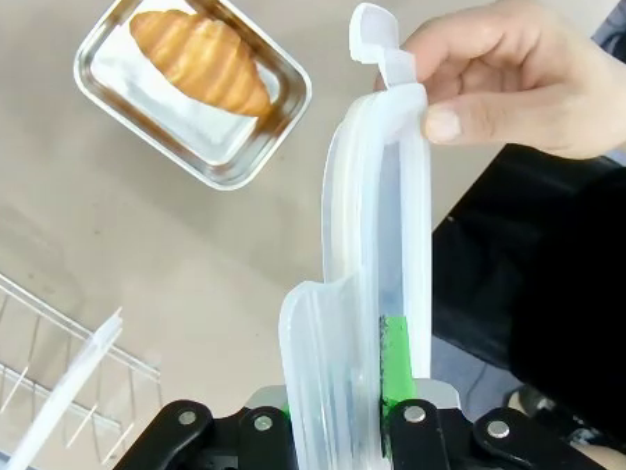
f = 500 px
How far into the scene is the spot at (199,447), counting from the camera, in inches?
4.1 in
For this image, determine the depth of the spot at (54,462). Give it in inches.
20.0 in
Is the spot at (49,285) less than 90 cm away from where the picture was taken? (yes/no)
Yes
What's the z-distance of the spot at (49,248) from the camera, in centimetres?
44.0 cm
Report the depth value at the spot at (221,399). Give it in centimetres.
56.5 cm
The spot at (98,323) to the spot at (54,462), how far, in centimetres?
20.3 cm
